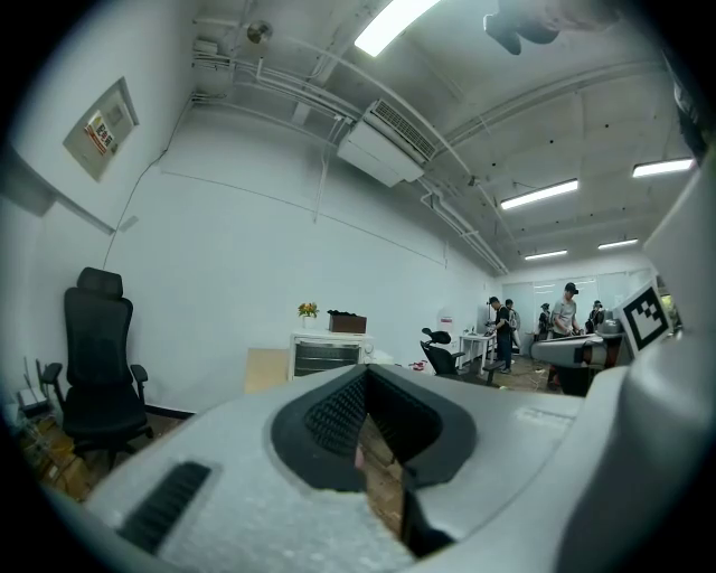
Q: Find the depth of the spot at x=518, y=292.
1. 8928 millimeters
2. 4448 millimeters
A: 2. 4448 millimeters
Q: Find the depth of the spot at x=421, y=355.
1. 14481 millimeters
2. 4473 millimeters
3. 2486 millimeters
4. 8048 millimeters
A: 3. 2486 millimeters
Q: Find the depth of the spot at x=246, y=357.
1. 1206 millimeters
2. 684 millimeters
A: 1. 1206 millimeters
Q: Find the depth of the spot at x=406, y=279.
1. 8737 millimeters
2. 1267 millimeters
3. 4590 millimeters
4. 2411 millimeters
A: 4. 2411 millimeters
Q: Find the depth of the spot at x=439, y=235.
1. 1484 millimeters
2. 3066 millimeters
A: 2. 3066 millimeters
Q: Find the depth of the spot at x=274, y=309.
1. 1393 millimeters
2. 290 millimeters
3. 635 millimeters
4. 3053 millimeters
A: 1. 1393 millimeters
